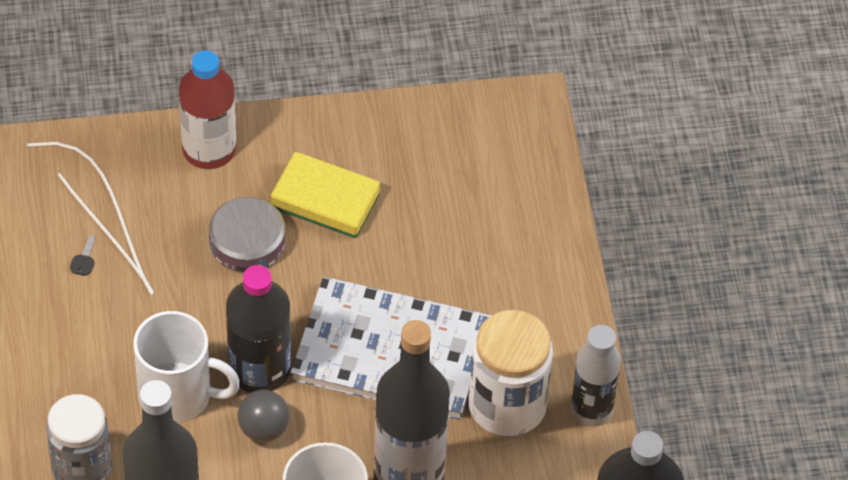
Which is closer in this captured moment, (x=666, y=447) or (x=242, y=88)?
(x=666, y=447)

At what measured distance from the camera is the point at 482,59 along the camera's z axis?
15.098ft

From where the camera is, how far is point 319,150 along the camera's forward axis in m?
3.76

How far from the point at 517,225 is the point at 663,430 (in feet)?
2.14

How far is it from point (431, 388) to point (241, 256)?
0.40m

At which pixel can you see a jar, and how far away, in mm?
(78, 439), 3407 mm

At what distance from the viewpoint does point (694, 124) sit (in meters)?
4.55

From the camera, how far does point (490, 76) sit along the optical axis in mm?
4585

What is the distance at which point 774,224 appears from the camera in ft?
14.62

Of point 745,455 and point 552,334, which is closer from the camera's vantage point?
point 552,334

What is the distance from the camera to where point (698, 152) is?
4521mm

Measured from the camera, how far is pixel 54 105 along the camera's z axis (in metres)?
4.53

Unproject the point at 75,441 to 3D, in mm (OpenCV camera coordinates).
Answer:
(-364, 211, 3407)

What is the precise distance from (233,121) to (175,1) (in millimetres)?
980

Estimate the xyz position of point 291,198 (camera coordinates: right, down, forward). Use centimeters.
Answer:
(-15.0, -4.7, 368.6)

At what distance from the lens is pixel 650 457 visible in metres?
3.18

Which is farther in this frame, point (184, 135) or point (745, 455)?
point (745, 455)

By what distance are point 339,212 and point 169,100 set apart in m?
0.92
